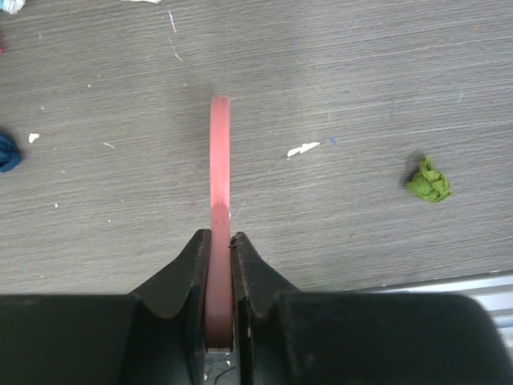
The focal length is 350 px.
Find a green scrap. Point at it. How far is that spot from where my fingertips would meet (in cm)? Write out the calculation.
Where the fingertips would meet: at (218, 239), depth: about 14.9 cm
Green scrap: at (429, 184), depth: about 29.6 cm
Ahead = object depth - fingertip depth = 29.6 - 14.9 = 14.7 cm
Right of the fingertips: about 17.8 cm
Down from the fingertips: about -2.8 cm
Total distance = sqrt(ahead^2 + right^2 + down^2) = sqrt(14.7^2 + 17.8^2 + (-2.8)^2) = 23.3 cm
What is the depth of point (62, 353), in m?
0.031
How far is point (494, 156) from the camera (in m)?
0.313
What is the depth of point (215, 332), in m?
0.114
